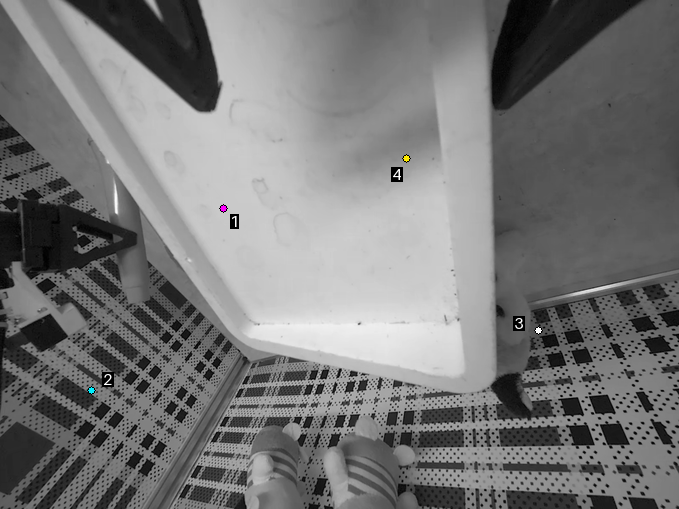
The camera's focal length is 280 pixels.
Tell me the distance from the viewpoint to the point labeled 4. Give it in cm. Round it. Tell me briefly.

Depth: 11 cm.

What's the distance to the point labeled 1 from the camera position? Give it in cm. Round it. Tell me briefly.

17 cm.

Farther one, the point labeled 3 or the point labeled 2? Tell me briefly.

That's the point labeled 2.

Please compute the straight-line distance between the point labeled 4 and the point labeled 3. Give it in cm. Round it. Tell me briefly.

They're about 44 cm apart.

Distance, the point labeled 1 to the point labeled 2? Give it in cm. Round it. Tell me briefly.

approx 61 cm

